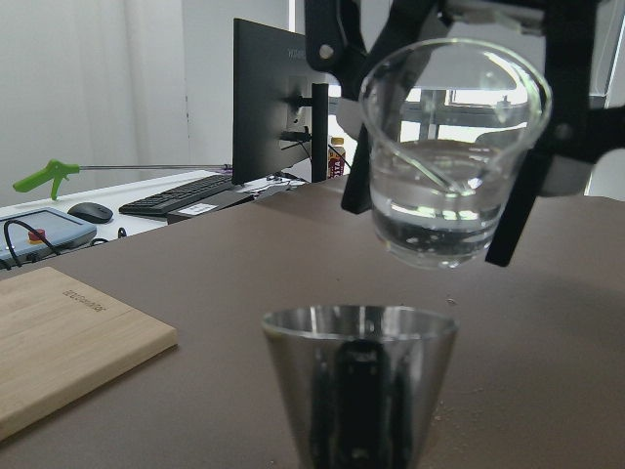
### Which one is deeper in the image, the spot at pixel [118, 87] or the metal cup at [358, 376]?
spot at pixel [118, 87]

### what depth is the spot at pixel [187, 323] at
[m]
0.477

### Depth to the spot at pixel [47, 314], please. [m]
0.452

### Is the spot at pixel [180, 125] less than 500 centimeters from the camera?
Yes

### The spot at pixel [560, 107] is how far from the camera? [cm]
14.3

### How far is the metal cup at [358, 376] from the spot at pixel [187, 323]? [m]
0.379

